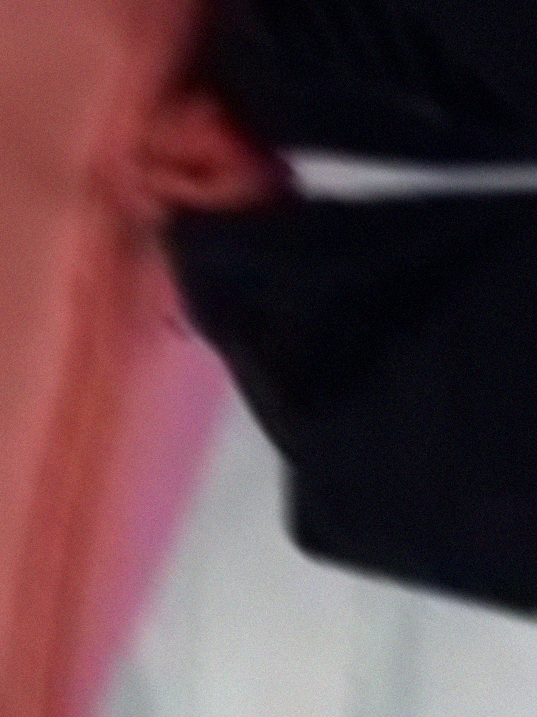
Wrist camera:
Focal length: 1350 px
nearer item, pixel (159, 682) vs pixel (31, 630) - Pixel (31, 630).
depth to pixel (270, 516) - 36.2 centimetres.
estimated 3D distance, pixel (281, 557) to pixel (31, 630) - 14.6 centimetres.
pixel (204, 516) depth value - 35.6 centimetres.
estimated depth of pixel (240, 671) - 38.3 centimetres.
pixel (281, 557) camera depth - 37.0 centimetres.
